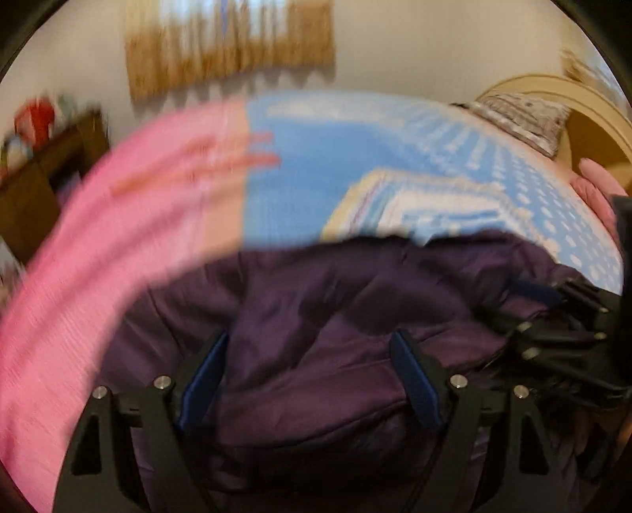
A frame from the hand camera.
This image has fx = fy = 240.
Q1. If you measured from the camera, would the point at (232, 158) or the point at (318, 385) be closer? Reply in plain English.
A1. The point at (318, 385).

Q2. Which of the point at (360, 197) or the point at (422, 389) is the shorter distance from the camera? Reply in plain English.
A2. Going with the point at (422, 389).

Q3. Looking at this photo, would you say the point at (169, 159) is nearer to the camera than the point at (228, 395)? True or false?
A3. false

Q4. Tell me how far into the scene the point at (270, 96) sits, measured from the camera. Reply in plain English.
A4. Depth: 73.7 cm.

